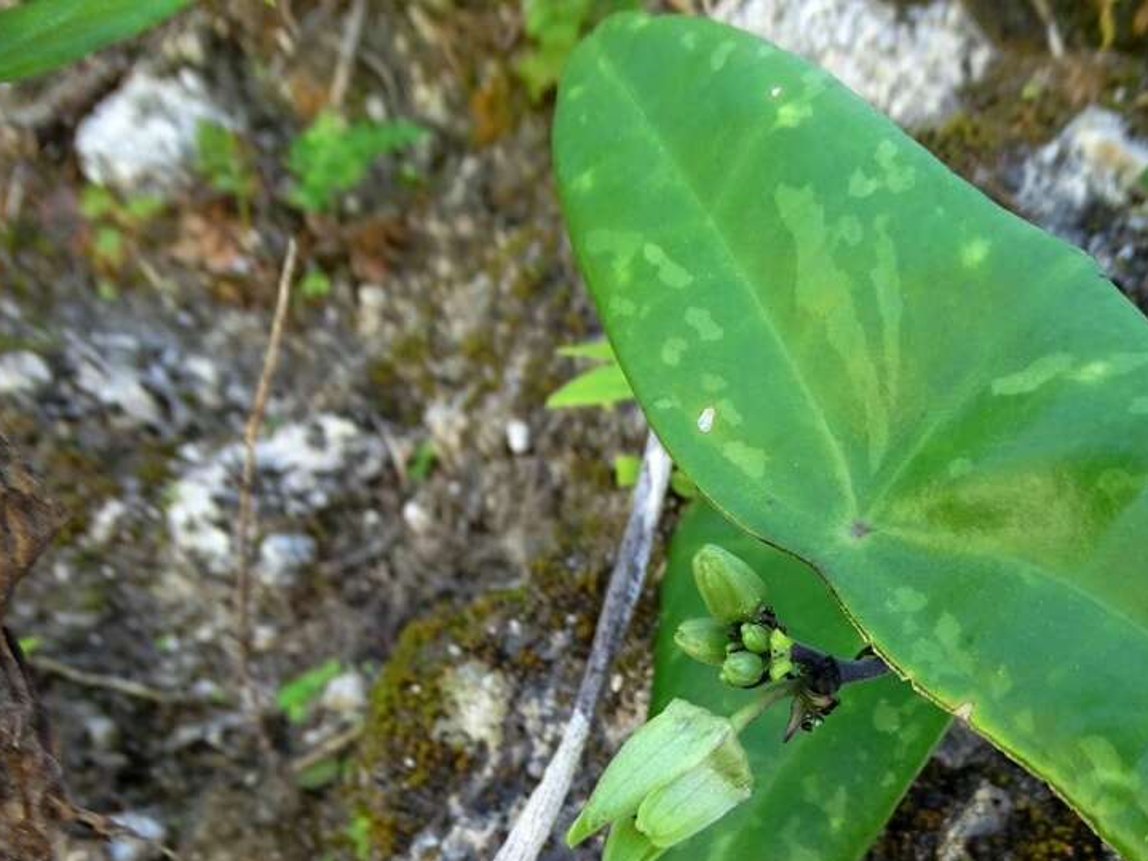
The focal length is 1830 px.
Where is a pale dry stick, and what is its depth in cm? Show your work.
Location: (249, 499)
Endpoints: (265, 754), (289, 240)
Size in the image = √((289 − 265)² + (754 − 240)²) = 515 px
Actual size ≈ 6.5 cm
Depth = focal length × actual size / size in the image = 1830 × 6.5 / 515 = 23.1 cm
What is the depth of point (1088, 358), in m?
0.153
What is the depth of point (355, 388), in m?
0.257
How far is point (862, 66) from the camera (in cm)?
24.4
